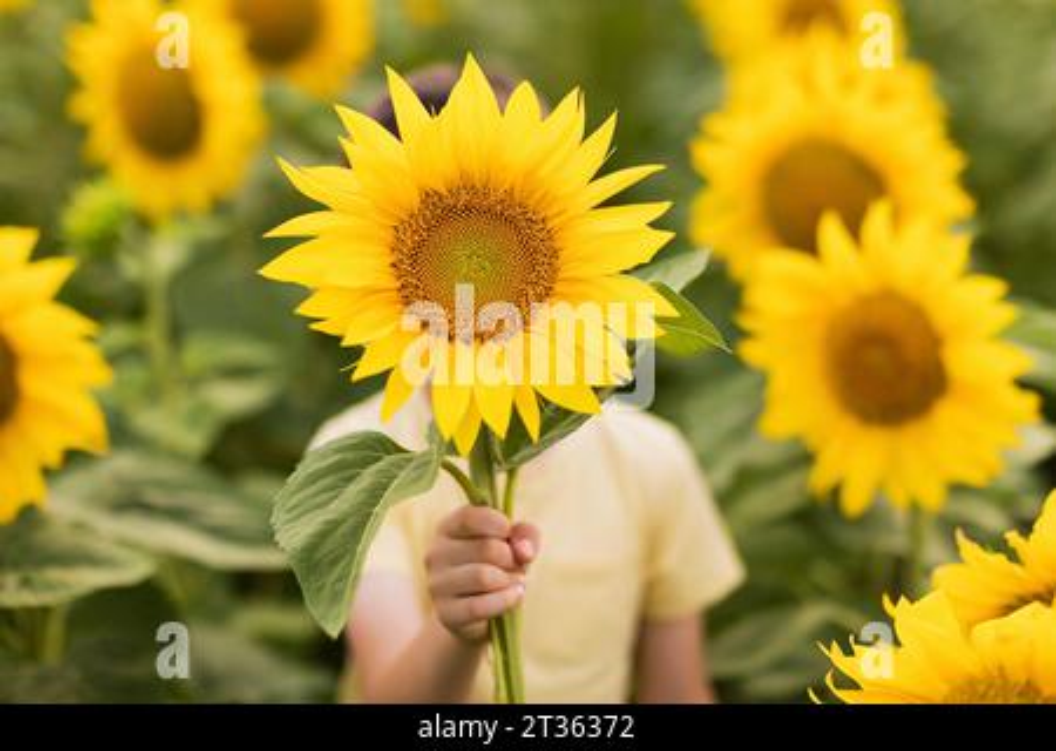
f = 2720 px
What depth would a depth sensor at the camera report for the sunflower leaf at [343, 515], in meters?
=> Around 1.46 metres.
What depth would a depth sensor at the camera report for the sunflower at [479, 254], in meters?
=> Around 1.50 metres.
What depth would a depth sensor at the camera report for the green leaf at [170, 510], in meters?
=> Around 2.04 metres.
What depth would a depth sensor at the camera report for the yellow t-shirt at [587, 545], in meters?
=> Around 1.99 metres.
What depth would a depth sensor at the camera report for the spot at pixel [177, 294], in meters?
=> Around 2.77 metres.
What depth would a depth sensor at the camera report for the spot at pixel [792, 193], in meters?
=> Around 2.40 metres.
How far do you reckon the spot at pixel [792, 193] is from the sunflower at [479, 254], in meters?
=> Around 0.94 metres.
